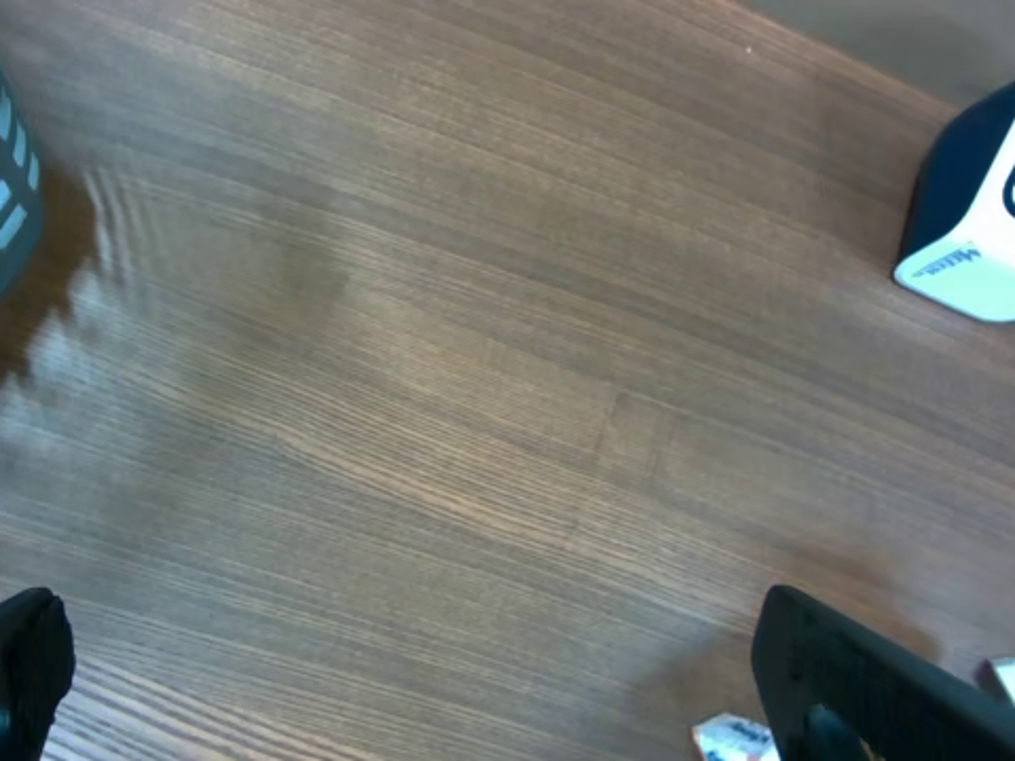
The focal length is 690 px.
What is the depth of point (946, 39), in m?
0.442
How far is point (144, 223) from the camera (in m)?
0.359
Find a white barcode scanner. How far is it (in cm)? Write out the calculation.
Position in the image: (997, 229)
Opposite edges: (991, 98), (991, 320)
Size in the image = 320 - 98 = 222 px
True size ≈ 13.0 cm
Depth = focal length · true size / size in the image = 690 · 13.0 / 222 = 40.4 cm
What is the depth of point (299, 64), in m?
0.389
